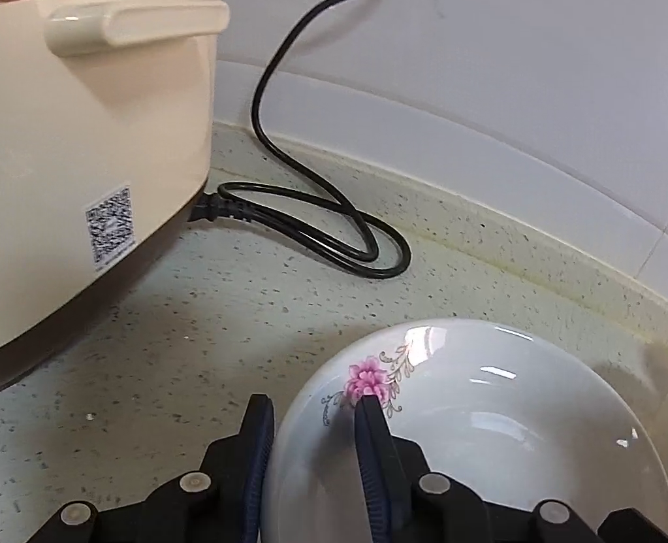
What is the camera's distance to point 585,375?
0.453 ft

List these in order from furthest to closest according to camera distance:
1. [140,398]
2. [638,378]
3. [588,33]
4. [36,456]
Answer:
[638,378]
[588,33]
[140,398]
[36,456]

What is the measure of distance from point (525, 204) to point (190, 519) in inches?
12.13

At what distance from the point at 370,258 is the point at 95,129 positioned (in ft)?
0.607

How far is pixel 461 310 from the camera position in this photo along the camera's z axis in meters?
0.256

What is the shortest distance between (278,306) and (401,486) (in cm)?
15.4

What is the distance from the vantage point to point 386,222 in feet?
1.047

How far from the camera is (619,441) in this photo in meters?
0.120

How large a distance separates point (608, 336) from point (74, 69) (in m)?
0.379

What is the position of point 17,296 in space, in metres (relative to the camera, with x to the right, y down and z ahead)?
(-0.109, 0.006, 0.107)

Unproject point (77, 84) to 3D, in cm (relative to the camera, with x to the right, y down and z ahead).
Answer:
(-7.9, -6.1, 9.8)

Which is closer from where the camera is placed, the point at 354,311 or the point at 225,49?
the point at 354,311

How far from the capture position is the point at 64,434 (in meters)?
0.129

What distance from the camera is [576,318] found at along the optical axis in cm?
28.6

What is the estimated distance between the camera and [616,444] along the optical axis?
4.72 inches

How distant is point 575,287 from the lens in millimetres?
299

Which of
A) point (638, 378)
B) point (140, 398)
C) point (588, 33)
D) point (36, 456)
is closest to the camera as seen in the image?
point (36, 456)

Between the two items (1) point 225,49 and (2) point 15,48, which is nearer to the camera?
(2) point 15,48

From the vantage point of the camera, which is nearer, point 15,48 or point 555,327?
point 15,48

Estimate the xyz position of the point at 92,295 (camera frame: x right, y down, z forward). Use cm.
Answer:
(-10.1, 0.8, 14.7)

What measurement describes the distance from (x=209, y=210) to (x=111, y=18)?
156 millimetres

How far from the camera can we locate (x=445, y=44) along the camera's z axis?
0.805 ft

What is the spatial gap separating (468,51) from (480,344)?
210 millimetres
